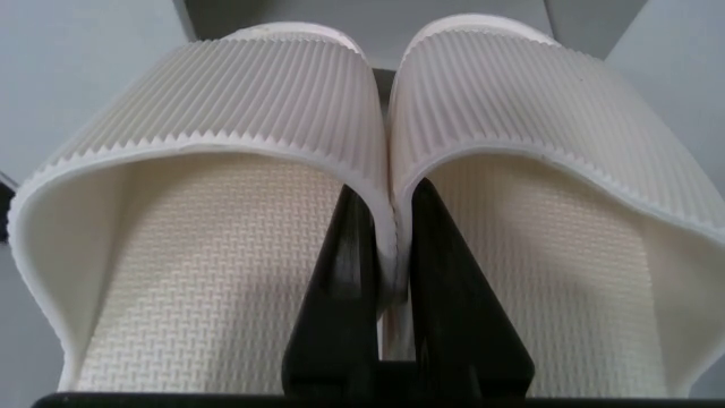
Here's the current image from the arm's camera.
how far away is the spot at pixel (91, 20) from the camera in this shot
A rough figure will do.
about 22 centimetres
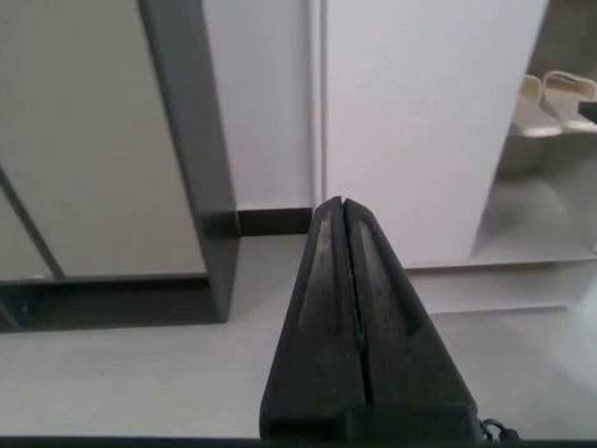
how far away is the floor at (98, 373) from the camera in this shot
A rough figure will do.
about 76 centimetres
